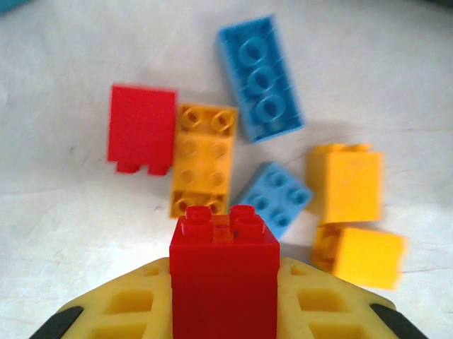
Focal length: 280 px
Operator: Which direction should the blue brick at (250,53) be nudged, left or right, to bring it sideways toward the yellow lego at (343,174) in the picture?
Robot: Right.
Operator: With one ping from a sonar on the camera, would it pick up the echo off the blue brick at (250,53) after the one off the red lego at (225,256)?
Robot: Yes.
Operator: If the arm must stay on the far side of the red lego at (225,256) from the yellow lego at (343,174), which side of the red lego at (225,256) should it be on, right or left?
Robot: Left.
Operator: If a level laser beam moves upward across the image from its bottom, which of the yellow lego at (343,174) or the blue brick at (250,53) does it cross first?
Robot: The yellow lego.
